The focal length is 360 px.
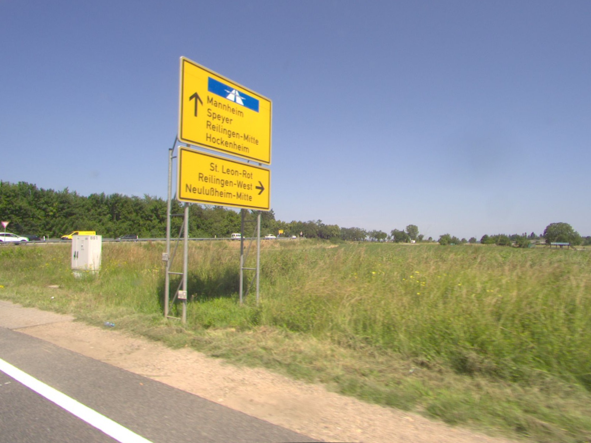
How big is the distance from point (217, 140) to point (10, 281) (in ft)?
30.7

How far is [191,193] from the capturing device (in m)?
6.39

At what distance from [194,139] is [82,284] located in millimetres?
6496

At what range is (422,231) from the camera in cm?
772

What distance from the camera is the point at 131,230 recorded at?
81859mm

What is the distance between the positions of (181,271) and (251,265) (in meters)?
1.81

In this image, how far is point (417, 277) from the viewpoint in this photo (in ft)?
24.5

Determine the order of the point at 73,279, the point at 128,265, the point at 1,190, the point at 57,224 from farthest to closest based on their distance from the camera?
the point at 57,224, the point at 1,190, the point at 128,265, the point at 73,279

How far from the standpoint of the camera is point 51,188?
73.2m

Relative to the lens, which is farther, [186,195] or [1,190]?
[1,190]

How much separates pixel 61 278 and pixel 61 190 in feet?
243

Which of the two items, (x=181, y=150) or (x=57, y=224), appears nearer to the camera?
(x=181, y=150)

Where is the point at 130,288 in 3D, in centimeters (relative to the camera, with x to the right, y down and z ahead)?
(-392, 155, 892)

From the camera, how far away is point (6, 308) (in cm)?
755

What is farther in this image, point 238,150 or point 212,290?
point 212,290

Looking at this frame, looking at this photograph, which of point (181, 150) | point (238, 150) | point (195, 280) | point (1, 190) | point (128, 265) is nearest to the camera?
point (181, 150)

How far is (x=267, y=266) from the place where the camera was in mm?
9782

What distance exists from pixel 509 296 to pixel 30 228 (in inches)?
3136

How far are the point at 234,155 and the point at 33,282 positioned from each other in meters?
8.70

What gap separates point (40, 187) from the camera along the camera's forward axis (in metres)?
71.9

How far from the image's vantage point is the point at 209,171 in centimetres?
669

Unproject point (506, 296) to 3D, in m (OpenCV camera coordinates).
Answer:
(3.33, 1.14, 5.50)

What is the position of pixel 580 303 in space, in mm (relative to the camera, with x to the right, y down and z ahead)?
(3972, 1095, 4779)
